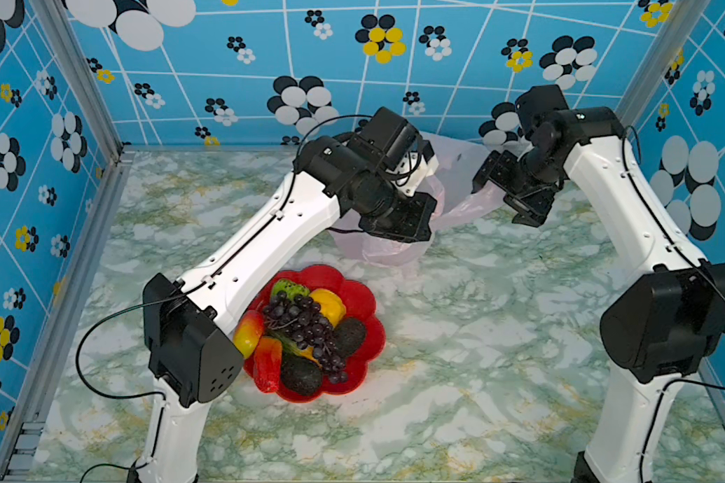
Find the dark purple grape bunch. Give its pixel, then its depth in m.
(298, 316), 0.848 m
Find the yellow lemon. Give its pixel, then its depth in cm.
(332, 307), 89.8 cm
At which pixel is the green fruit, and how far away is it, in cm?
(292, 288), 91.5 cm
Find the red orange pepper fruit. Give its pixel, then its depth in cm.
(267, 351), 84.2 cm
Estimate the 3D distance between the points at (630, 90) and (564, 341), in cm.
57.7
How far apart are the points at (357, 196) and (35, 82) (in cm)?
72.7
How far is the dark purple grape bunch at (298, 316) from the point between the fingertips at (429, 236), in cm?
25.4
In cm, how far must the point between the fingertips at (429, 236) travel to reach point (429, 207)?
10.2
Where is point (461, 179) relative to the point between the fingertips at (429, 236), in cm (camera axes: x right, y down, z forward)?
5.7, -8.6, 3.4
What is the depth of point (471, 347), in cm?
92.0
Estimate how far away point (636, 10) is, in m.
0.990
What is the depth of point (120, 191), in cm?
115.8
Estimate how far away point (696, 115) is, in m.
0.975
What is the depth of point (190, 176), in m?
1.184
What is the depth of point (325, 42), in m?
1.057
